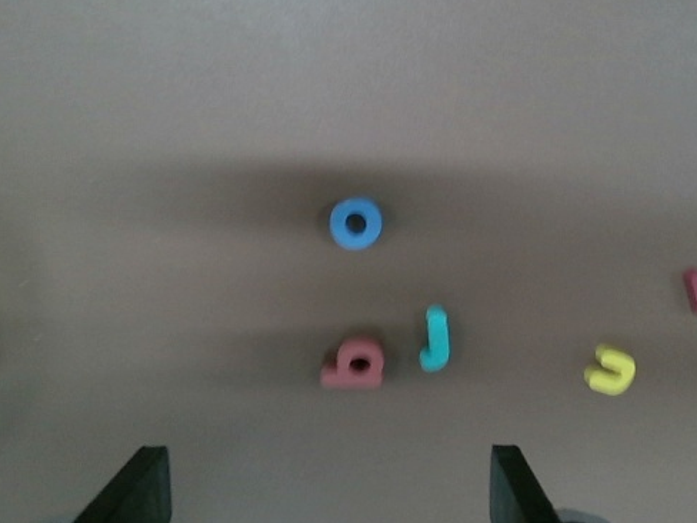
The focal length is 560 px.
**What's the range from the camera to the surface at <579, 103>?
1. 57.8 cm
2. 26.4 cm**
2

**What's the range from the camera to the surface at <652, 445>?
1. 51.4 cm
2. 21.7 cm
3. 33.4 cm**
3

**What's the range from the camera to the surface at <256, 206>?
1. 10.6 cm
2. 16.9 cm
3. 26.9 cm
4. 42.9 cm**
3

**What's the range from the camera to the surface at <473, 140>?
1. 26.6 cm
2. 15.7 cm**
1

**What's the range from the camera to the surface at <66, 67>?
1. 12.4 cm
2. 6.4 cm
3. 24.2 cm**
3

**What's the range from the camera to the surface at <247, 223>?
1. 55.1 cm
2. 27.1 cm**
2

